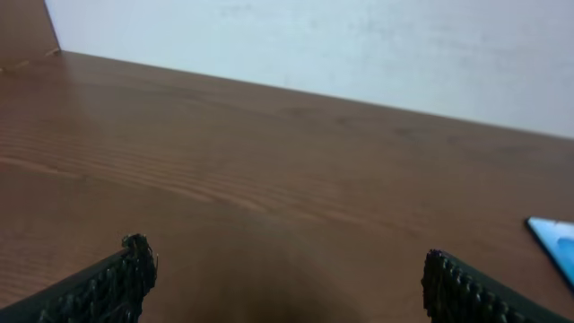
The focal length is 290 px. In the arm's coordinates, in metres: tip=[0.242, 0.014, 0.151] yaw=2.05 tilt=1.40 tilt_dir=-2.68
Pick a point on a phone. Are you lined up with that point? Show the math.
Phone: pixel (555, 242)
Where the gripper would land if lowered vertically: below the image
Gap right in the image: about 0.339 m
Gap up in the image: about 0.164 m
Image right, in the arm's axes = (cos(yaw), sin(yaw)) = (cos(2.05), sin(2.05)) = (-0.461, 0.887)
Image up, in the arm's axes = (-sin(yaw), cos(yaw)) = (-0.887, -0.461)
Move = gap right * image right + gap up * image up = 0.339 * (-0.461, 0.887) + 0.164 * (-0.887, -0.461) = (-0.302, 0.225) m
Goal = tip + move = (0.242, 0.014) + (-0.302, 0.225) = (-0.060, 0.239) m
Length of the move = sqrt((-0.302)^2 + 0.225^2) = 0.377 m
Lined up (within 0.02 m)? 0.377 >= 0.02, so no
